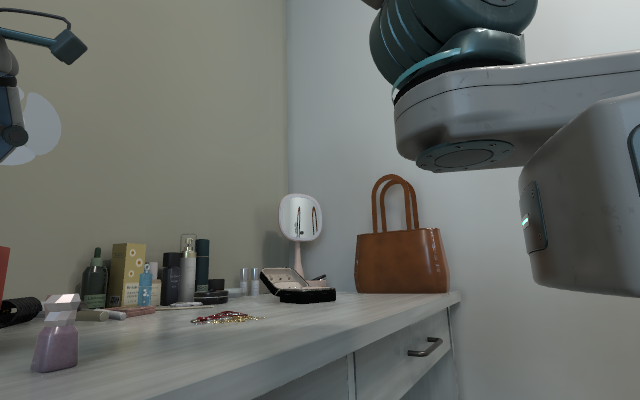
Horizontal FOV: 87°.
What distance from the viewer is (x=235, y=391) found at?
0.734 feet

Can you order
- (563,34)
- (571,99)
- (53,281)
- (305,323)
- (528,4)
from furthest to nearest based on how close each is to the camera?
(563,34) > (53,281) > (305,323) > (528,4) > (571,99)

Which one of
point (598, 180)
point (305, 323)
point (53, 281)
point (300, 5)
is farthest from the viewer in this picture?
point (300, 5)

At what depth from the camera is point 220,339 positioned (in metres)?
0.330

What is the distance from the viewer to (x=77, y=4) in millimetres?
744

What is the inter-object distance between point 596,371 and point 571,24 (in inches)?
34.48

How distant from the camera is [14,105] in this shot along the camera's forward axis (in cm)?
33.5

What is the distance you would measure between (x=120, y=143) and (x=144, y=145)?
0.192 feet

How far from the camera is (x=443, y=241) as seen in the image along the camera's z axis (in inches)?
38.92

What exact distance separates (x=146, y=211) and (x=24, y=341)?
1.599 ft

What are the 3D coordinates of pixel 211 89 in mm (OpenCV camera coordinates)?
(-338, -344, 1051)

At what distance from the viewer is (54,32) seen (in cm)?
69.8

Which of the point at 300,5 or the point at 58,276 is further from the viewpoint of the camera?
the point at 300,5

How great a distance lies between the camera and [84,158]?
71.3cm

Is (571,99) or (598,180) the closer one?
(598,180)

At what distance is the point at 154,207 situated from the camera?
2.734 feet

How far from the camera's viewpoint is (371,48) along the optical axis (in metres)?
0.344

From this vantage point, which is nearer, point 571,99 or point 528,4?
point 571,99

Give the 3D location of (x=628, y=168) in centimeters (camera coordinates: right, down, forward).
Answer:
(11.8, -1.2, 12.9)

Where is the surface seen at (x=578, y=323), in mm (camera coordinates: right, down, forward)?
(611, 292, 798)

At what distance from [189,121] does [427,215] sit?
0.752 metres

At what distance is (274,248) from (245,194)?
22.7cm

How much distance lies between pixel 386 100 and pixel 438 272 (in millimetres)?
609
